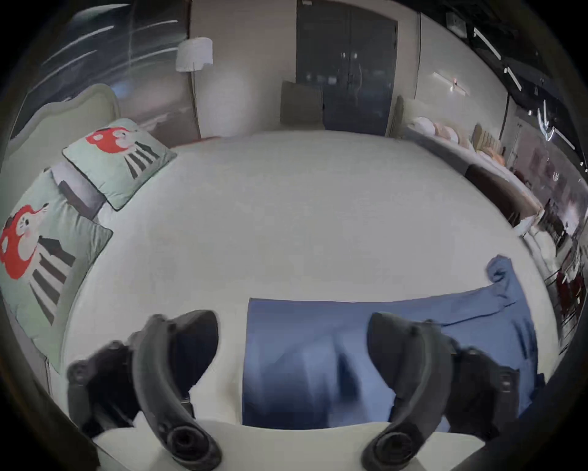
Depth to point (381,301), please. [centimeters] 21 centimeters
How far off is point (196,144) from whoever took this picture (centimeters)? 77 centimeters
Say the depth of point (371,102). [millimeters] 1905 millimeters
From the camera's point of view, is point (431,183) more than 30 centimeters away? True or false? true
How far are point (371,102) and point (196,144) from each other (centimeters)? 247 centimeters
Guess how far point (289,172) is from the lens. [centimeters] 47 centimeters
